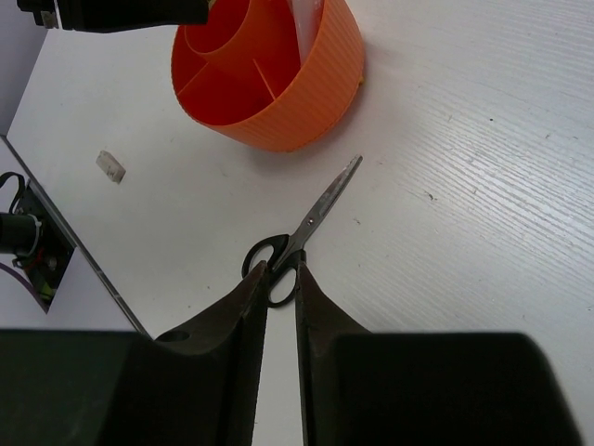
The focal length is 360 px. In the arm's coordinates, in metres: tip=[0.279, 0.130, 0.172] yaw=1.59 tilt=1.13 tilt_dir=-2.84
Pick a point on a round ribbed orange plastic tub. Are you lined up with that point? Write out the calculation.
Round ribbed orange plastic tub: pixel (239, 83)
Spot straight below the gripper: (393, 279)
Error right in the picture ≈ -0.094 m
Error up in the picture ≈ 0.153 m
Picture right, in the arm's axes = (cos(yaw), sin(yaw)) = (cos(1.59), sin(1.59)) = (-0.019, 1.000)
Picture up, in the arm's axes = (-sin(yaw), cos(yaw)) = (-1.000, -0.019)
Move = error right × picture right + error up × picture up = -0.094 × (-0.019, 1.000) + 0.153 × (-1.000, -0.019) = (-0.151, -0.097) m
New position = tip + move = (0.279, 0.130) + (-0.151, -0.097) = (0.128, 0.033) m
Distance to move = √((-0.151)² + (-0.097)²) = 0.179 m
Lined up (within 0.02 m)? 0.179 ≥ 0.02, so no
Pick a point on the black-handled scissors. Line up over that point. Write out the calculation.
Black-handled scissors: pixel (288, 246)
Spot straight below the gripper: (393, 279)
Error right in the picture ≈ -0.095 m
Error up in the picture ≈ 0.031 m
Picture right, in the arm's axes = (cos(yaw), sin(yaw)) = (cos(1.59), sin(1.59)) = (-0.019, 1.000)
Picture up, in the arm's axes = (-sin(yaw), cos(yaw)) = (-1.000, -0.019)
Move = error right × picture right + error up × picture up = -0.095 × (-0.019, 1.000) + 0.031 × (-1.000, -0.019) = (-0.029, -0.096) m
New position = tip + move = (0.279, 0.130) + (-0.029, -0.096) = (0.250, 0.034) m
Distance to move = √((-0.029)² + (-0.096)²) = 0.100 m
Lined up before moving (within 0.02 m)? 0.100 ≥ 0.02, so no
